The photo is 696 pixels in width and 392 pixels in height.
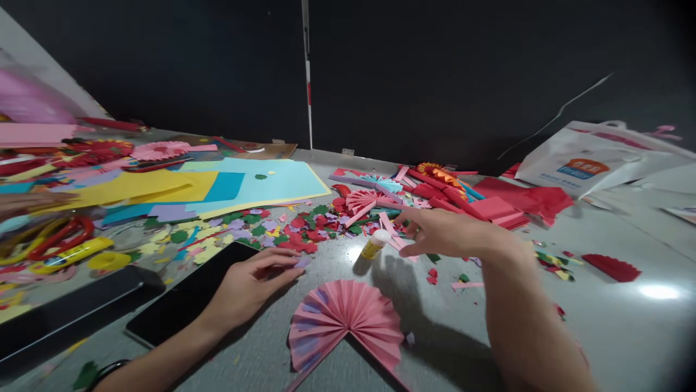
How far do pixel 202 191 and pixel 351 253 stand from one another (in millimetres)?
411

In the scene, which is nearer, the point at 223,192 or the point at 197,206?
the point at 197,206

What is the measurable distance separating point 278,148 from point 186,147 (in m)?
0.282

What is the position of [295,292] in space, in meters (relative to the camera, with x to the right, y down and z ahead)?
(-0.089, 0.208, 0.275)

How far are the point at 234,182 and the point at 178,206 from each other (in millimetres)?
133

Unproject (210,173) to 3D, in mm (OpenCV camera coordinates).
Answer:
(-395, -79, 481)

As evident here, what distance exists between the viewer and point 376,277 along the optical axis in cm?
31.0

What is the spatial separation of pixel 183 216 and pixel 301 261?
0.303 meters

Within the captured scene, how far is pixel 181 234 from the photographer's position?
0.334m

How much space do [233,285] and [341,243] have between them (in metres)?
0.194

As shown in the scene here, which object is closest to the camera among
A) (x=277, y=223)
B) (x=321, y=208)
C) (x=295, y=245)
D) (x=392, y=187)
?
(x=295, y=245)

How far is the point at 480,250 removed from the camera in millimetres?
164

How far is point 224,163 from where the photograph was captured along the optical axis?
1.725 feet

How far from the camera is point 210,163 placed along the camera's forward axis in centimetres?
52.3

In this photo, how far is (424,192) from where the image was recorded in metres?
0.517

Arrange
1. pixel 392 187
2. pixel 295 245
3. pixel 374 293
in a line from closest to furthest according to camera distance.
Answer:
1. pixel 374 293
2. pixel 295 245
3. pixel 392 187

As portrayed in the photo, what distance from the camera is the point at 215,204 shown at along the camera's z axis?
1.299ft

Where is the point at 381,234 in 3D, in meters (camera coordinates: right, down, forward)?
(0.050, 0.085, 0.275)

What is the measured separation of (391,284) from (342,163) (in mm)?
506

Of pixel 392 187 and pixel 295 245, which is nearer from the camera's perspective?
pixel 295 245

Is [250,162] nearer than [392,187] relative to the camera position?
No

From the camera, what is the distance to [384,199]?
0.442m

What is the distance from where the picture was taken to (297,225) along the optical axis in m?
0.369
